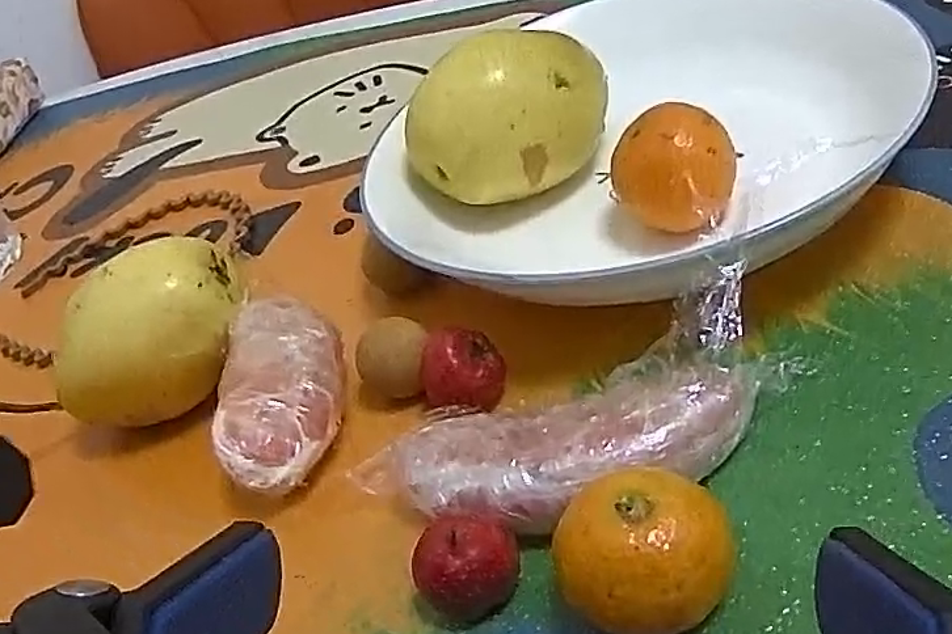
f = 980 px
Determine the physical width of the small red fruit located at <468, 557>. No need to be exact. 26 mm
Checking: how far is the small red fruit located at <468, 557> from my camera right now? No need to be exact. 228 mm
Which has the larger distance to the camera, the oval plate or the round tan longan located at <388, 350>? the oval plate
